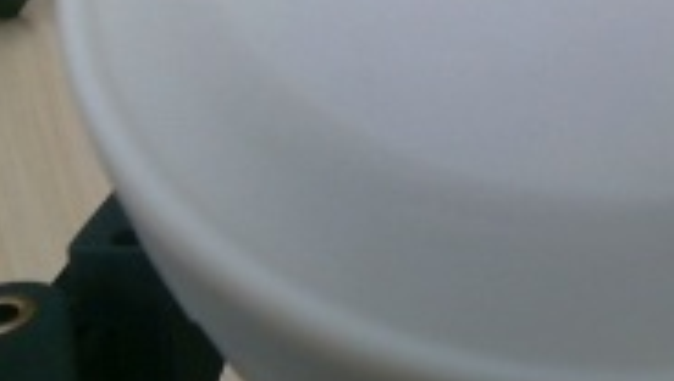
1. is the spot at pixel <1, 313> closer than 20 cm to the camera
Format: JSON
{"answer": true}
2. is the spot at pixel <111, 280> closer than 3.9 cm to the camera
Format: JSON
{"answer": false}
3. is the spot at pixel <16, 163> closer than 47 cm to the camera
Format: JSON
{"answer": true}
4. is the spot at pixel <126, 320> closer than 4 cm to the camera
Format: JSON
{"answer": false}
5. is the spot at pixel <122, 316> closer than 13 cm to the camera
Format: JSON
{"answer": true}
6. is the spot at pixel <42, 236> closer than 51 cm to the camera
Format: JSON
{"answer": true}
